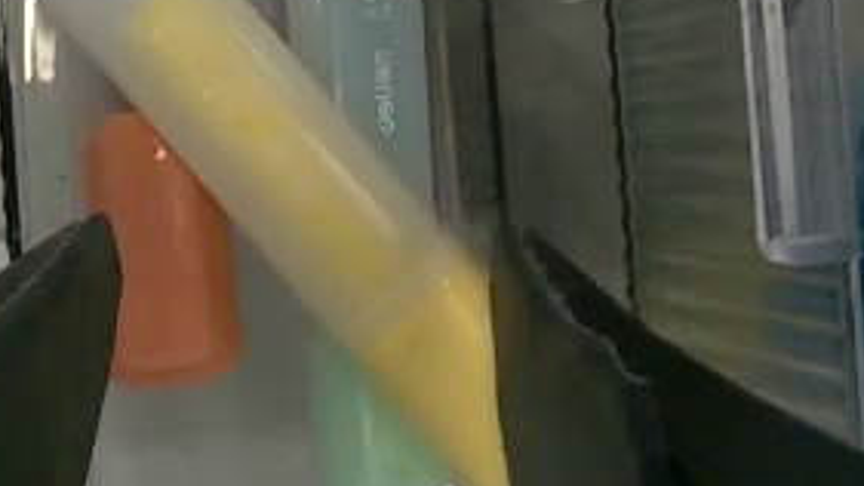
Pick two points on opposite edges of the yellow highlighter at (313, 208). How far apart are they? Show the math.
True span ≈ 2.4 cm
Opposite edges: (261, 254), (376, 156)
Span in the image = √((376 − 261)² + (254 − 156)²) = 151 px
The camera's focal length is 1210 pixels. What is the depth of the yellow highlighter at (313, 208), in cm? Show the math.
Depth = focal length × true span ÷ span in the image = 1210 × 2.4 ÷ 151 = 19.2 cm
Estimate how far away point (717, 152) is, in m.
0.153
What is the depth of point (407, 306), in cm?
18.2
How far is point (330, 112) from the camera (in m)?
0.191
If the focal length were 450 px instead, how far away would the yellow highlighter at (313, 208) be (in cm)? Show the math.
Depth = focal length × true span ÷ span in the image = 450 × 2.4 ÷ 151 = 7.2 cm
